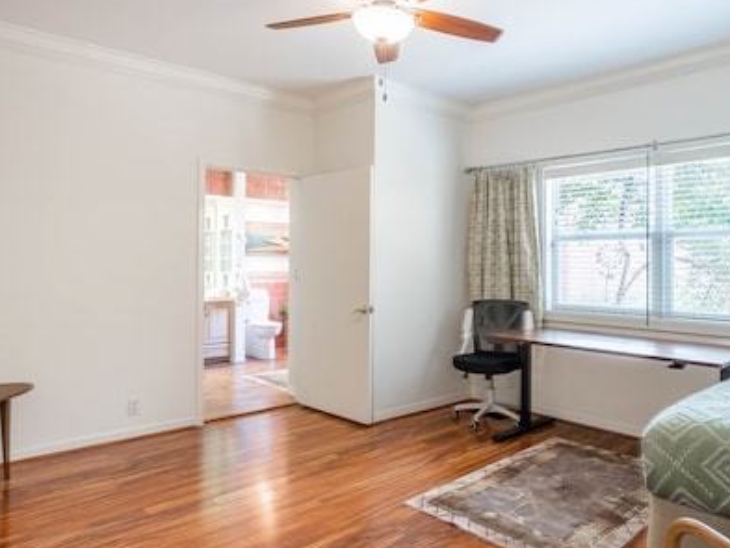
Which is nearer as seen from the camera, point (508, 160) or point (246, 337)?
point (508, 160)

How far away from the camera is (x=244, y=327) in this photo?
279 inches

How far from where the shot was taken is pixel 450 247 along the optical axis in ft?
16.0

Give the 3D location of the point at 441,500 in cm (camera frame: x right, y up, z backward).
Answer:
(41, -121, -287)

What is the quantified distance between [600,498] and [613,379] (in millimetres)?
1360

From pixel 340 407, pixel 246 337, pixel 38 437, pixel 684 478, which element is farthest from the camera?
pixel 246 337

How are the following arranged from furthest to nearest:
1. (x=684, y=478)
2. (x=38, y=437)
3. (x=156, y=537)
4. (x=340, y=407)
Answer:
(x=340, y=407)
(x=38, y=437)
(x=156, y=537)
(x=684, y=478)

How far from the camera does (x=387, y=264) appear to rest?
14.3 ft

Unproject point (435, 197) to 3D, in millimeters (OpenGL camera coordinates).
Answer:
(639, 682, -4740)

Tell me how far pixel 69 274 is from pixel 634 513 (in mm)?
3668

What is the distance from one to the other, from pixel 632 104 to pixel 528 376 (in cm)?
218

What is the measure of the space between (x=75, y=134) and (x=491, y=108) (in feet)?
10.9

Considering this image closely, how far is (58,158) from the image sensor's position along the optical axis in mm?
3640

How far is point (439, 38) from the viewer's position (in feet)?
11.2

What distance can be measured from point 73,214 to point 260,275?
417 cm

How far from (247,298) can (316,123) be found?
10.0ft

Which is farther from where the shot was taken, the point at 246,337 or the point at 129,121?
the point at 246,337

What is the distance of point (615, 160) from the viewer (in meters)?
4.01

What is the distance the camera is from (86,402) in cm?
377

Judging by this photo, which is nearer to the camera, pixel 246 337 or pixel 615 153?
pixel 615 153

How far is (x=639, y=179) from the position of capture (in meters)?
3.92

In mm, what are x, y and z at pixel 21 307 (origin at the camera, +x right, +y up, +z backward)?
(-2151, -206, -3530)

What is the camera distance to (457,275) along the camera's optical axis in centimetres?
496
